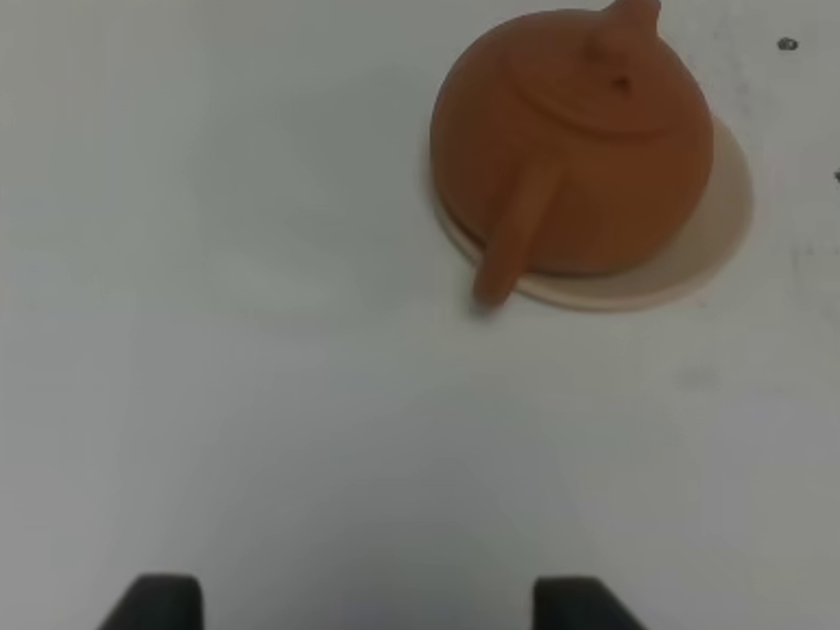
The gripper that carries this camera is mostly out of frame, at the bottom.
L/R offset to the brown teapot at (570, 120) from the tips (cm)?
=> Right 6.5 centimeters.
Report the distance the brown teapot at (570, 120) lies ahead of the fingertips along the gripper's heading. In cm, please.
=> Approximately 26.9 centimeters.
